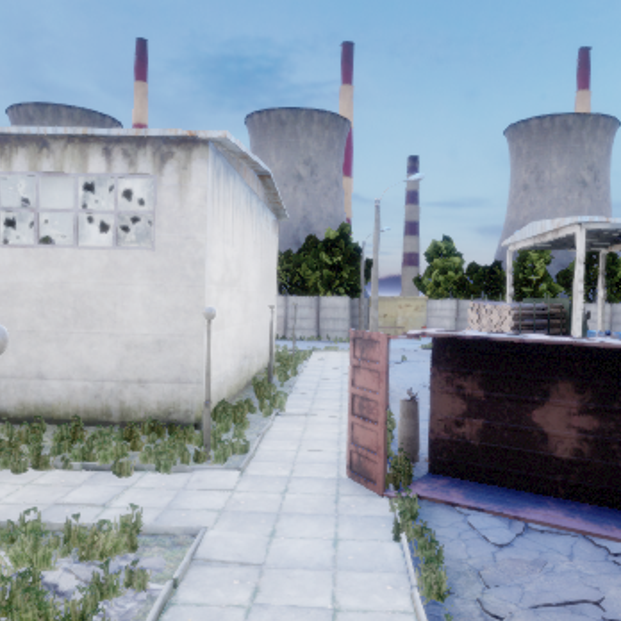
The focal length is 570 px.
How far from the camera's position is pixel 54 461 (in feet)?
42.0

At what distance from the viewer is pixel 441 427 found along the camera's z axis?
462 inches

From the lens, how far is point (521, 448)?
35.6 ft

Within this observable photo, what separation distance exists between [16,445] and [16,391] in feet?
13.3

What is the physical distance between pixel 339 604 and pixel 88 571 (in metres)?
3.21

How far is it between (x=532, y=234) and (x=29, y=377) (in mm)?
30722

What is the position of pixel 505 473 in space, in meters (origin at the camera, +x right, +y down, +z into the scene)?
(3.83, 3.19, 11.01)

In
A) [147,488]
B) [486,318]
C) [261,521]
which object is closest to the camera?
[261,521]

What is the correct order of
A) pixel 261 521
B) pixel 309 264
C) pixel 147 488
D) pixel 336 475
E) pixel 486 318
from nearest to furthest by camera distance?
1. pixel 261 521
2. pixel 147 488
3. pixel 336 475
4. pixel 486 318
5. pixel 309 264

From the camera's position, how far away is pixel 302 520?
964 cm

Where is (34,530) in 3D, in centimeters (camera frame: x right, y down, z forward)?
(-383, 307, 813)

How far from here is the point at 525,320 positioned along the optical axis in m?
32.1

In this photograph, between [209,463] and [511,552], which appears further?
[209,463]

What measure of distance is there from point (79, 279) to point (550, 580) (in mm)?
13540

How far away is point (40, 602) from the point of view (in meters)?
6.09

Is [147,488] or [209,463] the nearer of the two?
[147,488]

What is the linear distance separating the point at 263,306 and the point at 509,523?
18.7 m

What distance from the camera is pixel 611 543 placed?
871cm

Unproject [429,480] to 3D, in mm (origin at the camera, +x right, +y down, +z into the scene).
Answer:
(2396, 3422, 11380)

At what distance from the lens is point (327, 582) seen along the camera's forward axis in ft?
24.8

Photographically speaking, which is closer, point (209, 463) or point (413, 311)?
point (209, 463)

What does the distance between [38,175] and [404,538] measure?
44.9 feet

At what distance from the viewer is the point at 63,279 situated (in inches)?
632
